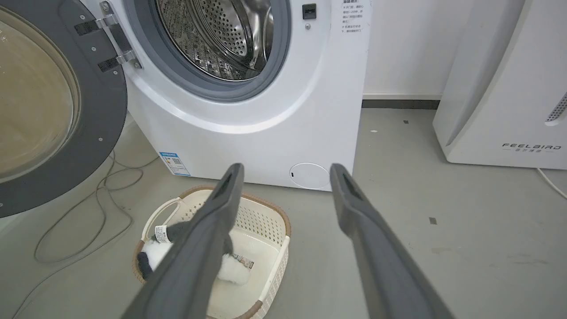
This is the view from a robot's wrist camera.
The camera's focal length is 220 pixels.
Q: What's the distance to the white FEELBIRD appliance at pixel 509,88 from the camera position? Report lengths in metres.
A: I'd say 0.472 m.
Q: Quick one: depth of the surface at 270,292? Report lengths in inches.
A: Looks like 15.4 in.
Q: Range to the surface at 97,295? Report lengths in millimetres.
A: Estimated at 528 mm.
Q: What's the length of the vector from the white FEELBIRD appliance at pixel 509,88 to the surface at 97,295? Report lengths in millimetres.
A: It comes to 1115 mm.
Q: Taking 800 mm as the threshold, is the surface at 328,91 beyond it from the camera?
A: No
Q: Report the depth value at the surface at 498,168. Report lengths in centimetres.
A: The camera is 64.4 cm from the surface at 498,168.
